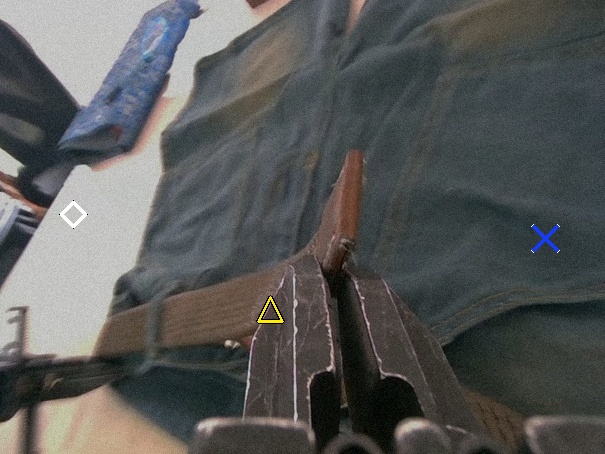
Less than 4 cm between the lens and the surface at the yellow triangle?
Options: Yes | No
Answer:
No
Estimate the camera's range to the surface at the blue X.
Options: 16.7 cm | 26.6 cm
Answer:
16.7 cm
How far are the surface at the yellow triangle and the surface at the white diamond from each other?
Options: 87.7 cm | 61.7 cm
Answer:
61.7 cm
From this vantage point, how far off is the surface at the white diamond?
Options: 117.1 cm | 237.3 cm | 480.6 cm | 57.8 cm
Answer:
57.8 cm
